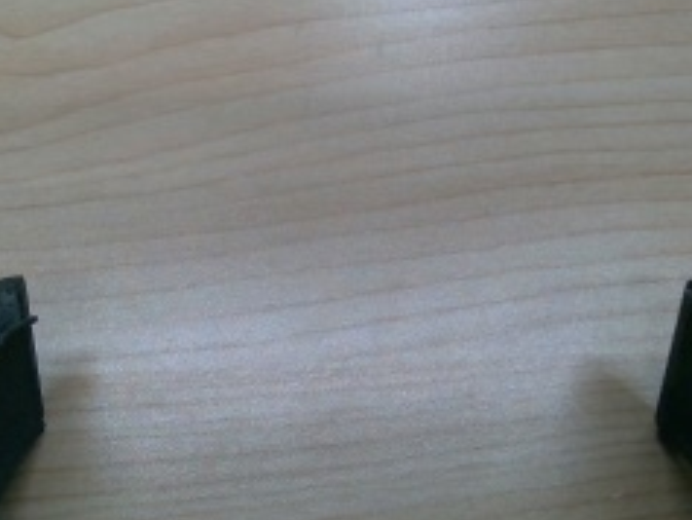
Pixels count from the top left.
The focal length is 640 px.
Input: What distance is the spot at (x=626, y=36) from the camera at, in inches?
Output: 5.4in
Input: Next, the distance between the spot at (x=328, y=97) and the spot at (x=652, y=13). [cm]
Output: 7.1cm
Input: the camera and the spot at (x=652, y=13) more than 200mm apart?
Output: no
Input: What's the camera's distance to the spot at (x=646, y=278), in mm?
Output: 112mm
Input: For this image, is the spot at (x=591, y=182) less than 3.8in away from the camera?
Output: no
